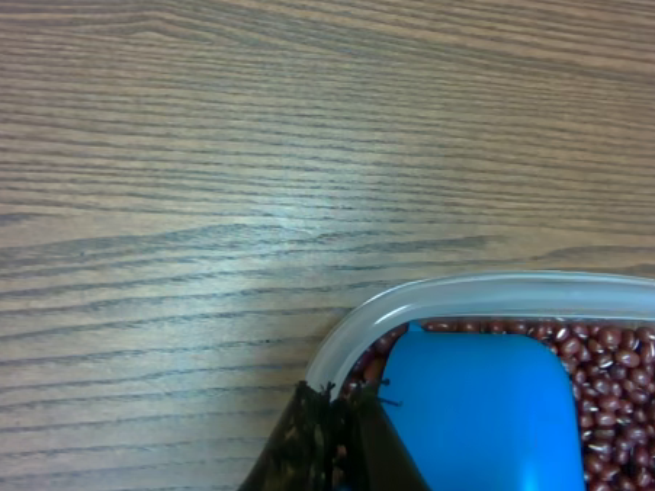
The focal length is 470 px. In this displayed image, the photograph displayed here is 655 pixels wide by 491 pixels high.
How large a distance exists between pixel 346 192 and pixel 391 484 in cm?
15.5

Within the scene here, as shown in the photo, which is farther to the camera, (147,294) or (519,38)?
(519,38)

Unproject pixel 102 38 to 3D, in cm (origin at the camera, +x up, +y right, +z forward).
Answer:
(8.8, -9.6, 20.3)

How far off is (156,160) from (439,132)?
124 mm

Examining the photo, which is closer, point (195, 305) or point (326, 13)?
point (195, 305)

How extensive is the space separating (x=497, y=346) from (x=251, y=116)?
0.137 meters

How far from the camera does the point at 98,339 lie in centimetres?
18.8

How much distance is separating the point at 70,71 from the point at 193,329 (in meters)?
0.120

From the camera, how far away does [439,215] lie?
8.14 inches

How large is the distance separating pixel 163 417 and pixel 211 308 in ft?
0.150

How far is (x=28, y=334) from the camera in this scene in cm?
18.6

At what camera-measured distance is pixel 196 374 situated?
0.190 meters

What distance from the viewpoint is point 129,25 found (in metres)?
0.205

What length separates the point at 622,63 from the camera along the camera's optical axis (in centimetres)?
22.4

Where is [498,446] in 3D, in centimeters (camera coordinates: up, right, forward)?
(-5.1, 4.3, 11.7)

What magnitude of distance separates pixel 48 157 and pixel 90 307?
64 mm

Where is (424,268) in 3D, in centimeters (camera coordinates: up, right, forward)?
(-1.0, 4.2, 20.3)

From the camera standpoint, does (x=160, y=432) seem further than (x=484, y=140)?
No

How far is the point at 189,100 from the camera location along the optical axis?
0.666 feet

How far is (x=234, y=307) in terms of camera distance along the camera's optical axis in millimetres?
194

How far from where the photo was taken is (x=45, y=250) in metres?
0.191
